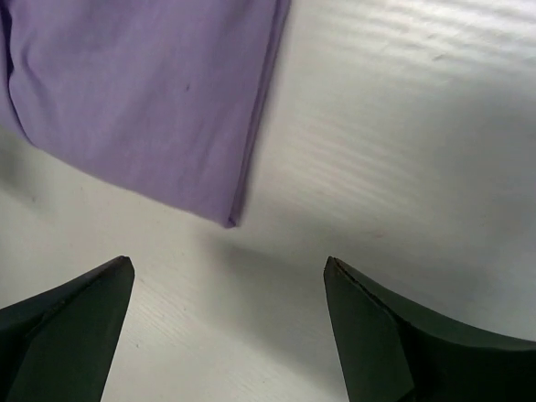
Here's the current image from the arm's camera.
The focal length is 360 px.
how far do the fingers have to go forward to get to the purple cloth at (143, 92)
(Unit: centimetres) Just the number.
9.5
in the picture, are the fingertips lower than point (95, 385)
no
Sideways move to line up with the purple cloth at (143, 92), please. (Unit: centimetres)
left by 4.8
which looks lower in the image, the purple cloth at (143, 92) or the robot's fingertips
the robot's fingertips
